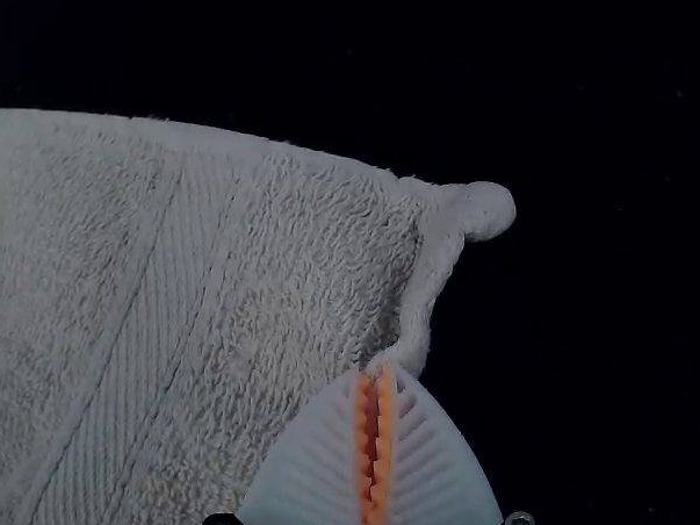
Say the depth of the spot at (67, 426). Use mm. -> 131 millimetres
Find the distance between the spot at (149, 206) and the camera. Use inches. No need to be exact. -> 6 inches
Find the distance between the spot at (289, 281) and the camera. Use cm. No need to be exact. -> 13 centimetres
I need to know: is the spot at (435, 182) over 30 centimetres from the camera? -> no
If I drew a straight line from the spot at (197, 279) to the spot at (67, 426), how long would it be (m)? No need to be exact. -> 0.05 metres
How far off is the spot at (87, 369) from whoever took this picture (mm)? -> 136 millimetres
